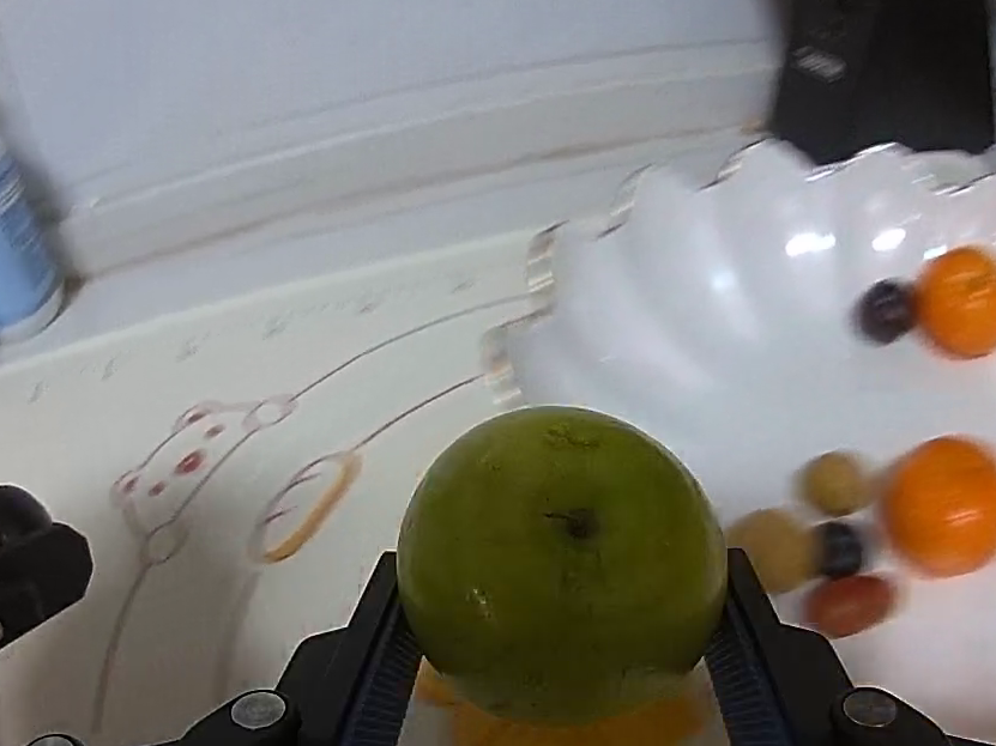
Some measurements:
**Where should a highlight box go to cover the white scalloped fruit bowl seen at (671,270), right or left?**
right

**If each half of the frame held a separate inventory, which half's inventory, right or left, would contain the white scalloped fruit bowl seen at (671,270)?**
right

